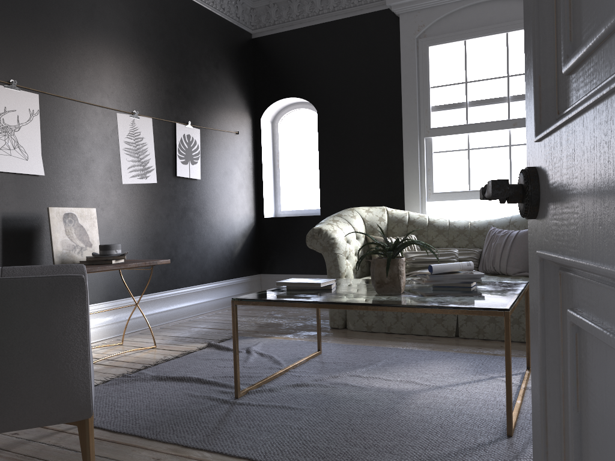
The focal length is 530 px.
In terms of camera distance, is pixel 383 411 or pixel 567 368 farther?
pixel 383 411

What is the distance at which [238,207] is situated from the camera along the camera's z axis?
6.72 m

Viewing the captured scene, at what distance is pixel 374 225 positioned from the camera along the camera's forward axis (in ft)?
17.8

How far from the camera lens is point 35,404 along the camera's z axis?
6.26 feet

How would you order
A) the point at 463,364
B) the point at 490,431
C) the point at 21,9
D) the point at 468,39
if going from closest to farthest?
1. the point at 490,431
2. the point at 463,364
3. the point at 21,9
4. the point at 468,39

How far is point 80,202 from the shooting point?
457cm

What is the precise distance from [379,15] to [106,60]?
321 cm

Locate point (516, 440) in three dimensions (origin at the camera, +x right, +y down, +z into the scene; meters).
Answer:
(0.89, 0.85, 2.28)

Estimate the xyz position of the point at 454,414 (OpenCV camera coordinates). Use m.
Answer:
(0.72, 0.85, 2.60)

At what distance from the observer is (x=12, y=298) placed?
188 cm

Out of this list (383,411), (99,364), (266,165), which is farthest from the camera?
(266,165)

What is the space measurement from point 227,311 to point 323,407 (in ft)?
11.4

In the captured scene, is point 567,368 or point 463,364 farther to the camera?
point 463,364

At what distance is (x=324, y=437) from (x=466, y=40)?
4.85 m

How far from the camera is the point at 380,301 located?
2.65 m

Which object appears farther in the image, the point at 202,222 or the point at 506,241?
the point at 202,222

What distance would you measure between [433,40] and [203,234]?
11.0 feet

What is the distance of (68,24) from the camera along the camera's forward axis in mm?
4485

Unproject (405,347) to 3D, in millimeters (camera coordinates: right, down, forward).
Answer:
(750, 811, 4068)

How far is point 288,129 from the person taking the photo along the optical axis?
23.8ft

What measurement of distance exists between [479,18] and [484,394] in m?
4.34

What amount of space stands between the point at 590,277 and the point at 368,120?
598 cm

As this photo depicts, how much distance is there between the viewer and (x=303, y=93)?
22.2 ft
